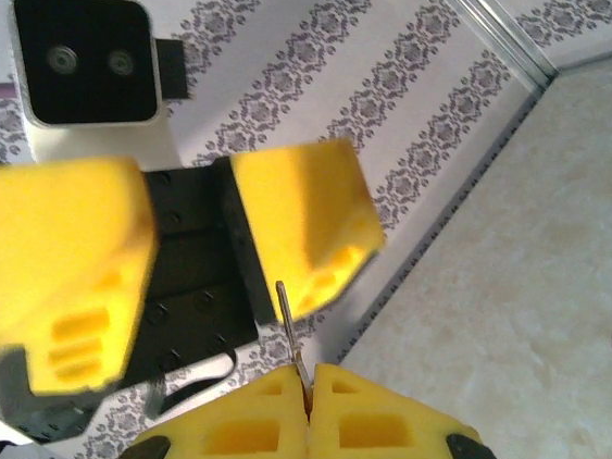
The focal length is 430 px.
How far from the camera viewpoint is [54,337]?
7.4 centimetres

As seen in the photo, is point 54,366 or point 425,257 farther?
point 425,257

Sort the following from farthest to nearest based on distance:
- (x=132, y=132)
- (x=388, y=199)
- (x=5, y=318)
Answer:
(x=388, y=199), (x=132, y=132), (x=5, y=318)

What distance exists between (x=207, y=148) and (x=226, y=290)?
0.553 metres

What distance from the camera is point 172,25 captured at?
2.068 feet

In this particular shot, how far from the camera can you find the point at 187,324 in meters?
0.139

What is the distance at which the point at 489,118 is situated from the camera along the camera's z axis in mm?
757

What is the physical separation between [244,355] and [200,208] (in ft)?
2.036

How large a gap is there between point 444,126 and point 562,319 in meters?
0.427

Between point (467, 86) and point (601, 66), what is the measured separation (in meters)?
0.194

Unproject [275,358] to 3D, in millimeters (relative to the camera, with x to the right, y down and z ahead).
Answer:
(-53, 222, 738)

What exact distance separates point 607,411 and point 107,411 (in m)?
0.615

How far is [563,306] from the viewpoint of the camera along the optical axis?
41.6 centimetres

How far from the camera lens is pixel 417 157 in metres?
0.741

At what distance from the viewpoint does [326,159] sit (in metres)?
0.103

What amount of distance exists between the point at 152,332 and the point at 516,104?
803mm

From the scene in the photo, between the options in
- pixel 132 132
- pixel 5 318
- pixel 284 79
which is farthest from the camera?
pixel 284 79

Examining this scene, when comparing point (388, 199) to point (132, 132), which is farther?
point (388, 199)

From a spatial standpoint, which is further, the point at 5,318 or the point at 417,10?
the point at 417,10

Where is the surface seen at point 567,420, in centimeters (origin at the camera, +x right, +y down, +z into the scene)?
(21.3, 15.5, 34.6)

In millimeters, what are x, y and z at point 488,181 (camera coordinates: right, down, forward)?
(285, -75, 668)

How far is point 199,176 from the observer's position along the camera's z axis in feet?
0.504

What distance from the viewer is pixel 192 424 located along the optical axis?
0.221 feet
